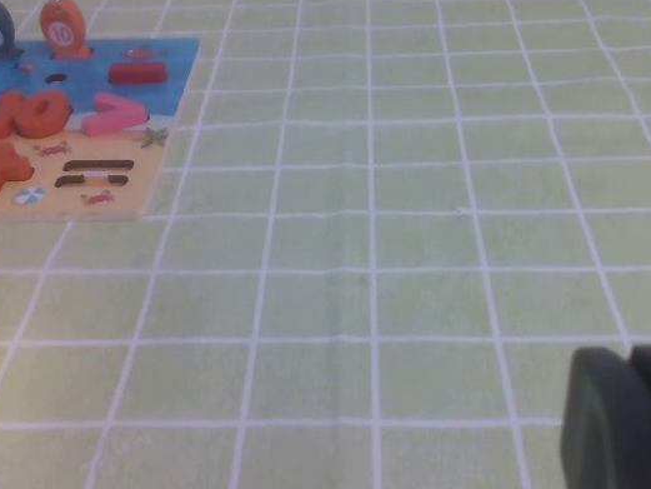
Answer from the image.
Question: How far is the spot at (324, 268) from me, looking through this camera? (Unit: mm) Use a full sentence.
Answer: From where the picture was taken, the spot at (324, 268) is about 331 millimeters away.

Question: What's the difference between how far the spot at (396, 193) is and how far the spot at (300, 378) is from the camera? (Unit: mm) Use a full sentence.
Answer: In this image, the spot at (396, 193) is behind the spot at (300, 378) by roughly 86 millimeters.

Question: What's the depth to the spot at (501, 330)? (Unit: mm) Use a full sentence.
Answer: Measured from the camera, the spot at (501, 330) is 298 millimeters away.

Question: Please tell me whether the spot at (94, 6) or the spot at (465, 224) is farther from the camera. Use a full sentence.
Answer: Comparing how far the spot at (94, 6) and the spot at (465, 224) are from the camera, the farther is the spot at (94, 6).

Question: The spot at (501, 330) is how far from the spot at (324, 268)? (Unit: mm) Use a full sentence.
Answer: A string stretched from the spot at (324, 268) to the spot at (501, 330) would measure 81 millimeters.

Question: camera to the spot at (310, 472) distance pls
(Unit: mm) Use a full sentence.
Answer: The range from the camera to the spot at (310, 472) is 253 millimeters.

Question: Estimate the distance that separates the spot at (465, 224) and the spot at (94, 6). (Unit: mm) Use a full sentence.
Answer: The direct distance between the spot at (465, 224) and the spot at (94, 6) works out to 349 millimeters.

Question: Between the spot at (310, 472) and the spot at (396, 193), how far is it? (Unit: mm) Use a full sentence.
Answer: The 3D distance between the spot at (396, 193) and the spot at (310, 472) comes to 160 millimeters.

